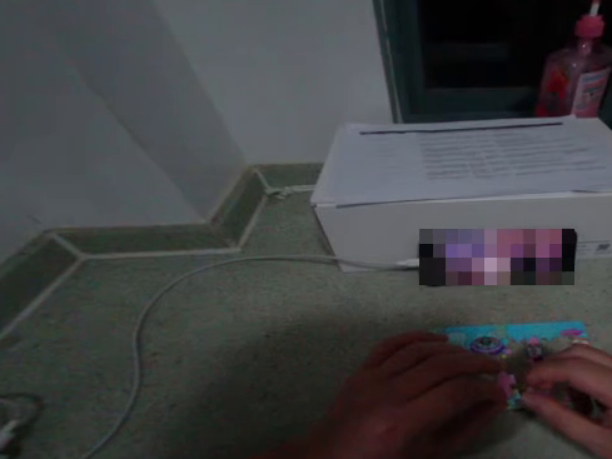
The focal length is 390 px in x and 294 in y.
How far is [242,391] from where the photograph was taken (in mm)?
358

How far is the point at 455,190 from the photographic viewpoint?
1.183 ft

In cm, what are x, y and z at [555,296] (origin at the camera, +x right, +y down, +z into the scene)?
(24.6, 8.9, 34.0)

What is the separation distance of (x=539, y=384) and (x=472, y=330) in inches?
4.39

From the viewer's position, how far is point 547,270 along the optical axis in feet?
1.18

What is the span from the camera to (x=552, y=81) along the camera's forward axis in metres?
0.47

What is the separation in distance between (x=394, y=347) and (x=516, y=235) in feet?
0.74

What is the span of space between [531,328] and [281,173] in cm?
47.9

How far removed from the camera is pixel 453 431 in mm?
207

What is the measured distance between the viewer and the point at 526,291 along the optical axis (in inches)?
14.12

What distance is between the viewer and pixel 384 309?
396 millimetres

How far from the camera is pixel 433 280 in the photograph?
395 millimetres

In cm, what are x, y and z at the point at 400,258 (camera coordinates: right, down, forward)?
(9.4, 3.9, 40.9)

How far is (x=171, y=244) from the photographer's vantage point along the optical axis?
56.2 centimetres

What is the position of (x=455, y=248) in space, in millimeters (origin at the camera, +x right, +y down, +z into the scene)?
(150, 24, 392)
